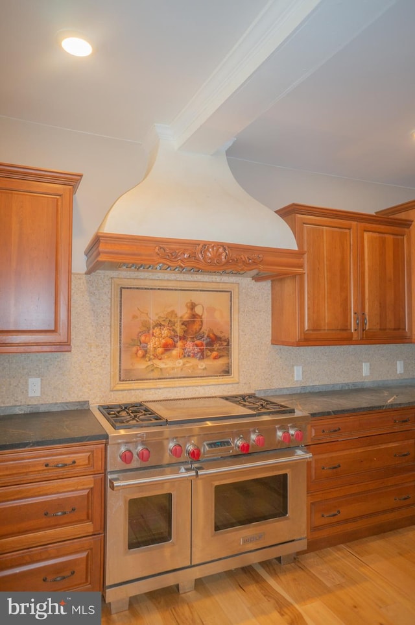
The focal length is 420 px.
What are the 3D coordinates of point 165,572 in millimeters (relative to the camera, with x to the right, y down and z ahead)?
(-218, 1355, 2178)

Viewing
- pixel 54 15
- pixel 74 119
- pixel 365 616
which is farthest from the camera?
pixel 74 119

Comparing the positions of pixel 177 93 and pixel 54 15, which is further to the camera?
pixel 177 93

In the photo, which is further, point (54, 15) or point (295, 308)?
point (295, 308)

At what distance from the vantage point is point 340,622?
6.71 ft

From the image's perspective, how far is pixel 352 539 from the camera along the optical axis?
109 inches

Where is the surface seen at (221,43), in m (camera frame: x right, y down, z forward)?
(0.06, -1.20, 1.86)

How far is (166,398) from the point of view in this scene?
2844 millimetres

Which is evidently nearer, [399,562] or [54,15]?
[54,15]

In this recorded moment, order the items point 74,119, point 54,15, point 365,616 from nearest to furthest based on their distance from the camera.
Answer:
1. point 54,15
2. point 365,616
3. point 74,119

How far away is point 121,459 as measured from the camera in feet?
6.84

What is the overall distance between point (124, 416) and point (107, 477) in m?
0.36

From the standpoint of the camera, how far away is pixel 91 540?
2.08m

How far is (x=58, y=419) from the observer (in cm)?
235

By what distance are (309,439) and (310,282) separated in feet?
3.53

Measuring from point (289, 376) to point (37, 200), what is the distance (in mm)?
2165

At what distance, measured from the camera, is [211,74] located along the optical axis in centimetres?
207

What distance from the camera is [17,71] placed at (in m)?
2.07

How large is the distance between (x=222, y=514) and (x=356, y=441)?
104 cm

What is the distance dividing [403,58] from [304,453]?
214 centimetres

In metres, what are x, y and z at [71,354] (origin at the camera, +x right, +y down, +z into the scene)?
(-0.85, 0.26, 2.61)

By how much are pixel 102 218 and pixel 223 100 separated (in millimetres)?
1115

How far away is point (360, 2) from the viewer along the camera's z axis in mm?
1397
